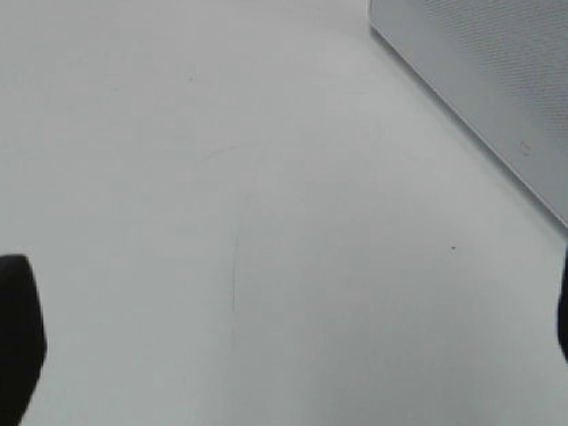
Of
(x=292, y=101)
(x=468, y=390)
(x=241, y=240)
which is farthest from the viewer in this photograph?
(x=292, y=101)

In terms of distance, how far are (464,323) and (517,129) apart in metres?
0.127

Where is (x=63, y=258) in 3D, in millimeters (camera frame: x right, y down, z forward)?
(-134, 27, 418)

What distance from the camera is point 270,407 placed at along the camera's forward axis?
14.32 inches

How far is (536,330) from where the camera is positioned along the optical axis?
0.387m

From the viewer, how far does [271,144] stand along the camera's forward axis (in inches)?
18.41

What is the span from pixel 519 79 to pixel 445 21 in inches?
2.84

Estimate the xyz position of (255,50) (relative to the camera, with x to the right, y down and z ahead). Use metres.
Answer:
(-0.023, -0.129, 0.524)

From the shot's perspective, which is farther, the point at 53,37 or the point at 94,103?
the point at 53,37

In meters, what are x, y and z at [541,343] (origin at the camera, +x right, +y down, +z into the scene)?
(0.145, 0.073, 0.383)

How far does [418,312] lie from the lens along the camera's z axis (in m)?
0.394

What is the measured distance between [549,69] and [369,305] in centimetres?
16.9

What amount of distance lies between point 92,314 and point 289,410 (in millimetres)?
126

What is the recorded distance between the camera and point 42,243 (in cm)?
42.4

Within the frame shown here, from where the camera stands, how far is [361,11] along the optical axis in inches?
21.73

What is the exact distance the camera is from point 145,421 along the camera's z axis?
36.1cm

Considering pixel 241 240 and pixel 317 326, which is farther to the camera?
pixel 241 240

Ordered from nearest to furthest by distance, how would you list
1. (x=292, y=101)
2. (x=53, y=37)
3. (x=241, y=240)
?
(x=241, y=240)
(x=292, y=101)
(x=53, y=37)

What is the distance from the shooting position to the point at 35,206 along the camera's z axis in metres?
0.440

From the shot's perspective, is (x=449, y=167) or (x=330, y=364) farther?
(x=449, y=167)

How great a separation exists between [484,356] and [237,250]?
0.156 meters

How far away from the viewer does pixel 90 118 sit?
48.4cm

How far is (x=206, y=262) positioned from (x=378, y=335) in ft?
0.367
